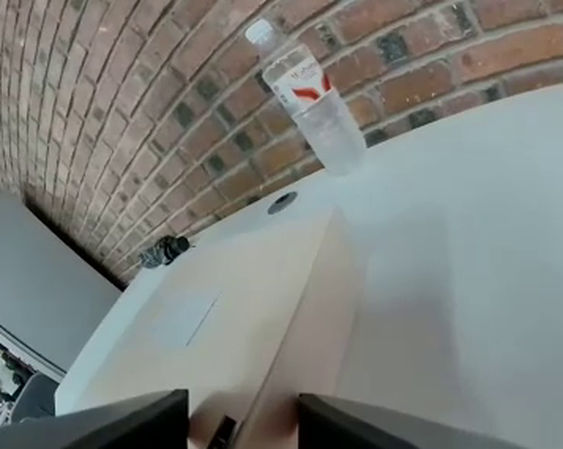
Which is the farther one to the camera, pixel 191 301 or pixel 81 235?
pixel 81 235

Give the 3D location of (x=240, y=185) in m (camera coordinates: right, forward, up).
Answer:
(-0.088, 0.523, 0.088)

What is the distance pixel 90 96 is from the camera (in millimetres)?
451

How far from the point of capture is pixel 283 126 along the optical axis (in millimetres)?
421

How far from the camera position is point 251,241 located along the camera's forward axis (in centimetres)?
15.3

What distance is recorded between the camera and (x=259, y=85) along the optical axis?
385 mm

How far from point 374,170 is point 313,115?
10.4cm

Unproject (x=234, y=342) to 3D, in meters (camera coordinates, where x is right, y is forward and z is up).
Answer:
(-0.022, 0.103, -0.056)

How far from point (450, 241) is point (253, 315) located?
155 mm

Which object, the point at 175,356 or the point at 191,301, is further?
the point at 191,301

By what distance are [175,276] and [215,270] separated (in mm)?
47

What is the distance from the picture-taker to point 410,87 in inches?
12.82

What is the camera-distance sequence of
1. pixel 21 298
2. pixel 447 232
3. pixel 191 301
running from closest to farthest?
pixel 191 301, pixel 447 232, pixel 21 298

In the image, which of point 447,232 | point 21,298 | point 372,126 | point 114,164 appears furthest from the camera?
point 21,298

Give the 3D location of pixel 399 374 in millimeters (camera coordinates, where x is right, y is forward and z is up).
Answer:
(72, 116, -82)

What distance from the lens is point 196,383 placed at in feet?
0.301

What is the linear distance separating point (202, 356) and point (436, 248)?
178mm

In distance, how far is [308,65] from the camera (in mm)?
279

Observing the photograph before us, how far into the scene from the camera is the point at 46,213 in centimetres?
89.5

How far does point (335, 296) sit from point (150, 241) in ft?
2.659

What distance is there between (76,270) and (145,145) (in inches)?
33.60

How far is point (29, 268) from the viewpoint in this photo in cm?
70.7

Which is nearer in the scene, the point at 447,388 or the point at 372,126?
the point at 447,388
